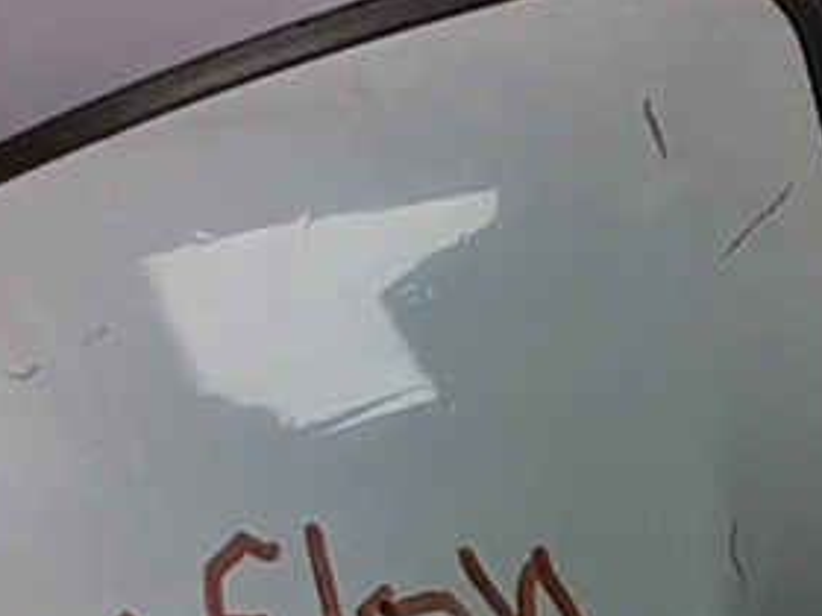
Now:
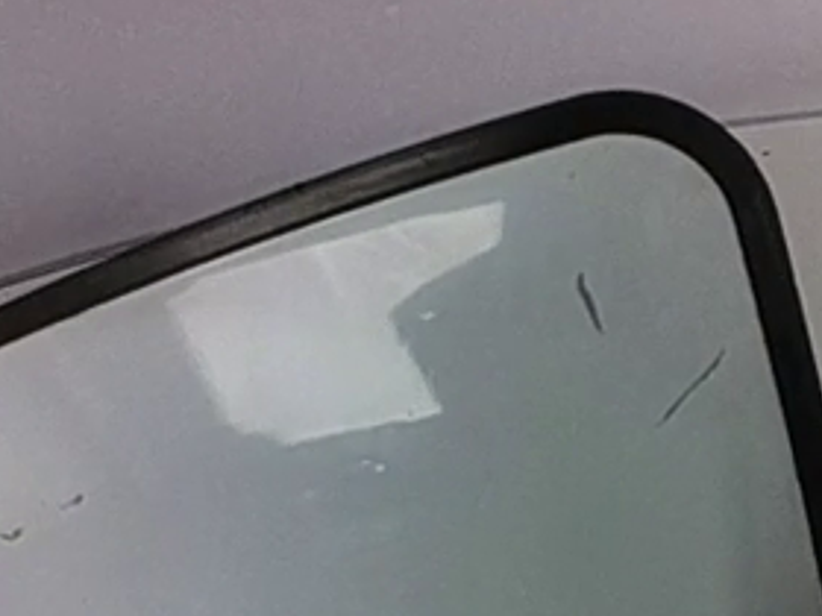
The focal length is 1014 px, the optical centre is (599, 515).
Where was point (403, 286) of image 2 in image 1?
[460, 108]
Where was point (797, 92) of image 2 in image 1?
hidden
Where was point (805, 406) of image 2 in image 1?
out of view
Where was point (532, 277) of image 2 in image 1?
[596, 98]
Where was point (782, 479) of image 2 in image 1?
out of view
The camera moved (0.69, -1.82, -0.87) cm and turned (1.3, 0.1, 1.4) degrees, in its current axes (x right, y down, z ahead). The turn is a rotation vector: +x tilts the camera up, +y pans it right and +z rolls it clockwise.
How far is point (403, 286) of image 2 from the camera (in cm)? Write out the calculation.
Same point in image 1: (460, 108)
Lens distortion: too large to triangulate
Depth by eye ≈ 12.9 cm
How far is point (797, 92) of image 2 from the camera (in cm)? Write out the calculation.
Same point in image 1: hidden, so can't triangulate
Depth by eye ≈ 52.7 cm
